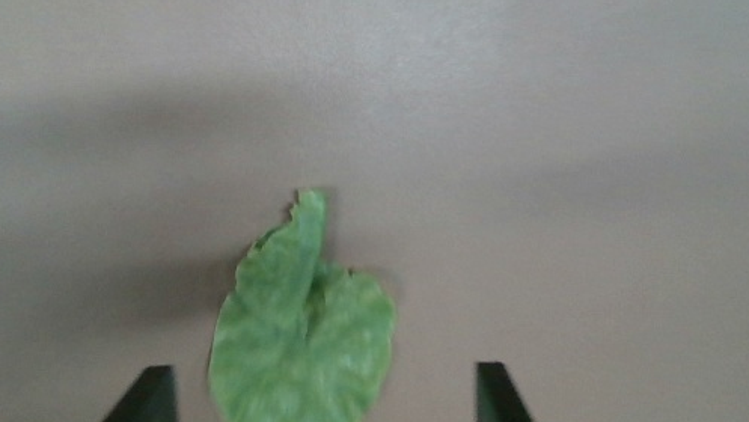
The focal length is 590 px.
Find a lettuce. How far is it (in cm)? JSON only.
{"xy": [306, 324], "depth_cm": 33.6}
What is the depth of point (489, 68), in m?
0.33
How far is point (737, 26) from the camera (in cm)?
34.5
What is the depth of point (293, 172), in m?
0.32
